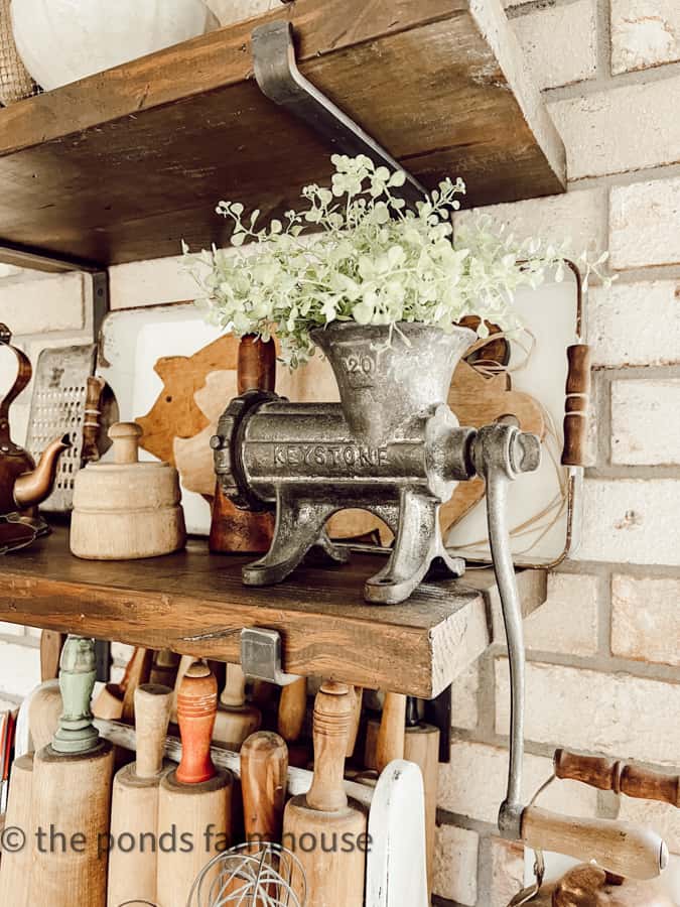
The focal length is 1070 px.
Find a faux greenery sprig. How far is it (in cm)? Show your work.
Pixel: (368, 261)
Opposite edges: (192, 270), (603, 255)
Size in pixels = √((603 - 192)² + (270 - 255)²) = 411 px
True size ≈ 23.8 cm
Distance from the camera = focal length × true size / size in pixels = 1070 × 23.8 / 411 = 62.0 cm
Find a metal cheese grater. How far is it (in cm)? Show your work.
Pixel: (60, 414)
Opposite edges: (54, 511), (64, 348)
Size in pixels = √((64 - 54)² + (511 - 348)²) = 163 px
True size ≈ 14.8 cm
Distance from the camera = focal length × true size / size in pixels = 1070 × 14.8 / 163 = 97.2 cm
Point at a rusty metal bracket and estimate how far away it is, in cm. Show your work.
Pixel: (315, 103)
Opposite edges: (251, 36), (414, 202)
Size in pixels = √((414 - 251)² + (202 - 36)²) = 233 px
True size ≈ 13.1 cm
Distance from the camera = focal length × true size / size in pixels = 1070 × 13.1 / 233 = 60.2 cm
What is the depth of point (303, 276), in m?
0.613
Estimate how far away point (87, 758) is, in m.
0.756
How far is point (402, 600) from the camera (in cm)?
58.5
